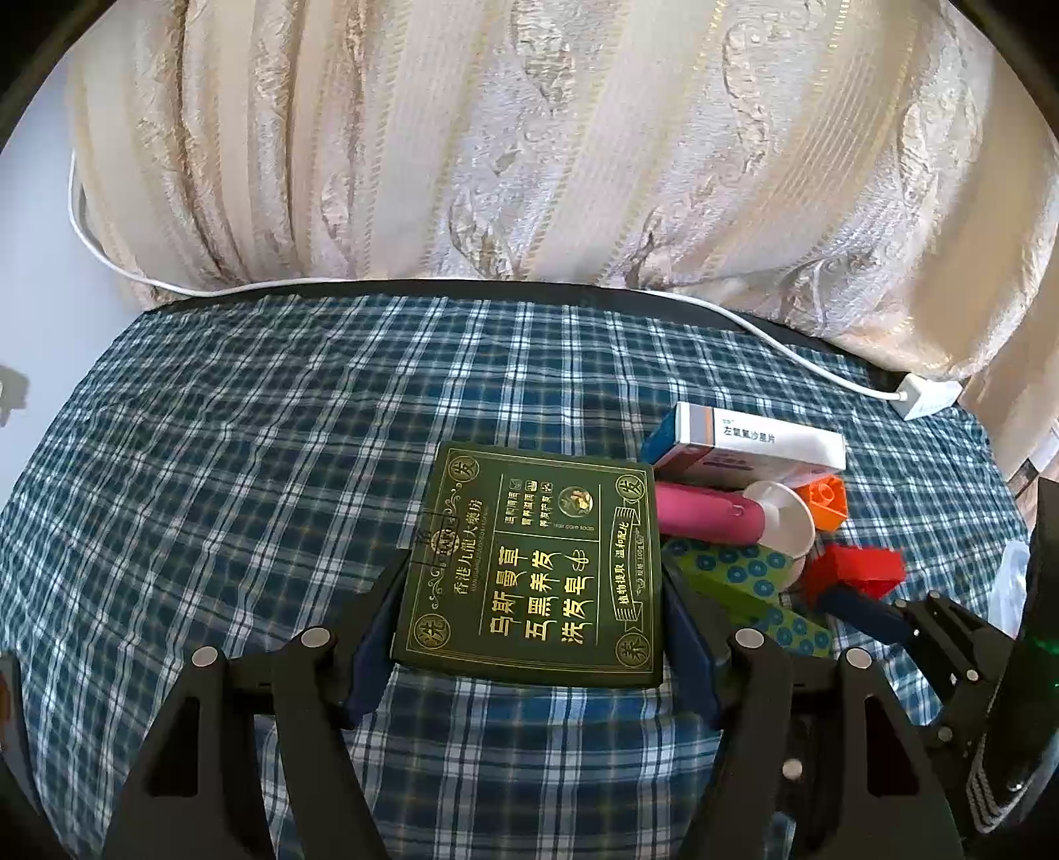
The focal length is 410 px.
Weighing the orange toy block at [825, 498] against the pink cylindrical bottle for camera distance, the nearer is the pink cylindrical bottle.
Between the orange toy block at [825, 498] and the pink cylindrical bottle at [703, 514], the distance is 4.3 inches.
